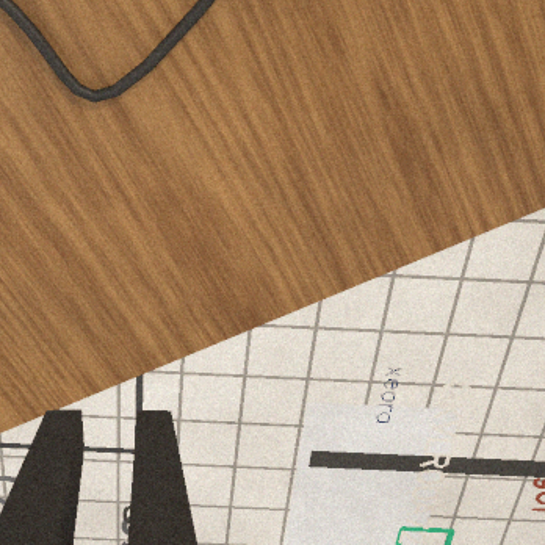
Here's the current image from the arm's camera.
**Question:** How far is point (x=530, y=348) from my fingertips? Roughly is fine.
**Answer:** approx. 31 cm

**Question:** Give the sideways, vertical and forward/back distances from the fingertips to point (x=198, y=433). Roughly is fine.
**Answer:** 2 cm right, 21 cm down, 21 cm forward

